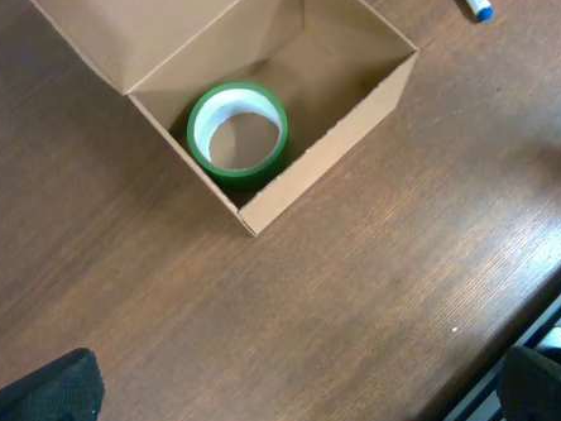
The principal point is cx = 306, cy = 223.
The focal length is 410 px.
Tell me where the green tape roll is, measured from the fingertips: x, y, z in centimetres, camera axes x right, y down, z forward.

-6.5, -15.2, 29.1

